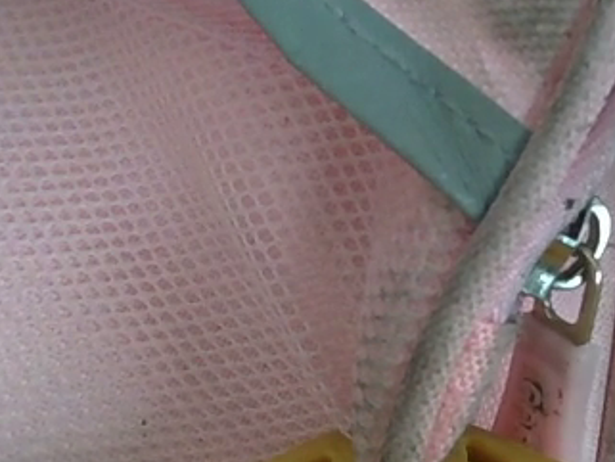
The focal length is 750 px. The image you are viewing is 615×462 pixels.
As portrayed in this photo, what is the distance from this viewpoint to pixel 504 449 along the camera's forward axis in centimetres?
8.2

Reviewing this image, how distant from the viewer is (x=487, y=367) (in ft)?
0.245

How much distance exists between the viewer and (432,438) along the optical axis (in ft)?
0.241

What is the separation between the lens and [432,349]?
0.074 m

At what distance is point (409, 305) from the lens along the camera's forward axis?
78mm

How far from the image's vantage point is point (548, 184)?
0.075 metres

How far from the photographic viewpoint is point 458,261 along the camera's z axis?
0.250 feet
